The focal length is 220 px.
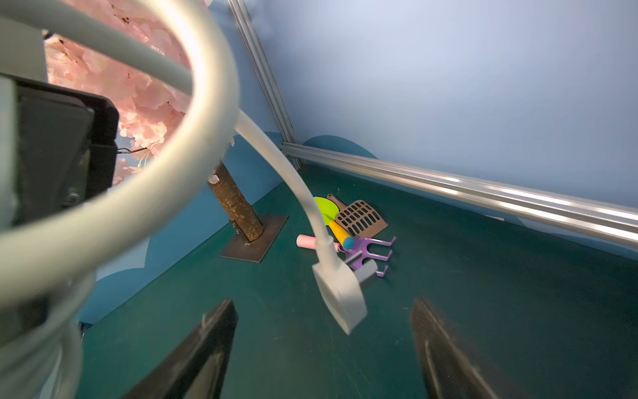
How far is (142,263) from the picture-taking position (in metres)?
0.60

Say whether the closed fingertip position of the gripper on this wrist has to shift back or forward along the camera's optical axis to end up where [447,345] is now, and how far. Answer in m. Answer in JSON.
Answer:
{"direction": "back", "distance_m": 0.021}

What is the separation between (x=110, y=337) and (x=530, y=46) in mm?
880

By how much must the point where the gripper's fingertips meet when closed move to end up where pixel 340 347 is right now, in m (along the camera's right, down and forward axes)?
(0.030, 0.168, 0.232)

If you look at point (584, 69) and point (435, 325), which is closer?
point (435, 325)

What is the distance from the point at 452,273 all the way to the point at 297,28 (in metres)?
0.58

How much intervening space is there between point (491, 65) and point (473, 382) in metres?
0.38

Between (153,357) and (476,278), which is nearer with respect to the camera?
(476,278)

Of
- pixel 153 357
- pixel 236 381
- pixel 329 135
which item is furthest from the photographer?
pixel 329 135

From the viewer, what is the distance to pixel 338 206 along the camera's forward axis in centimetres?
58.0

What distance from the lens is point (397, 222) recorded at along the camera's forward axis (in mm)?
482

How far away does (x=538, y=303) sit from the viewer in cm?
29.3

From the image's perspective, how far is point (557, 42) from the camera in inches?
10.04

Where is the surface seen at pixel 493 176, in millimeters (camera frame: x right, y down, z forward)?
(298, -17, 383)

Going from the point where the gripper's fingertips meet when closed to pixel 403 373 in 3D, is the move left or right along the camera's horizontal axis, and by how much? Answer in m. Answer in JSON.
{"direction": "right", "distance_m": 0.105}

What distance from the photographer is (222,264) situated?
22.03 inches

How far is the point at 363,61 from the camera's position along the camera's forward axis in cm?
45.3

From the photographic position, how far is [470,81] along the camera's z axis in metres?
0.34

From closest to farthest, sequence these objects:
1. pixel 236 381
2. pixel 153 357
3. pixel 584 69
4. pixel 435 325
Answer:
1. pixel 435 325
2. pixel 584 69
3. pixel 236 381
4. pixel 153 357

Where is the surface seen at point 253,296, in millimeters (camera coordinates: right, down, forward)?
(-134, 205, 452)

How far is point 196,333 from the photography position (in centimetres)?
7.5

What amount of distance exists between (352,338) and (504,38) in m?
0.43

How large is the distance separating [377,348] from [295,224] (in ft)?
1.10

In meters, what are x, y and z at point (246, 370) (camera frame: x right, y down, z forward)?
(-0.113, 0.264, 0.345)

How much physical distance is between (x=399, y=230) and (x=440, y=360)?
0.41m

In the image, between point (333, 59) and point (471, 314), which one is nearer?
point (471, 314)

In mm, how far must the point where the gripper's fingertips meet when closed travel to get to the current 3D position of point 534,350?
323
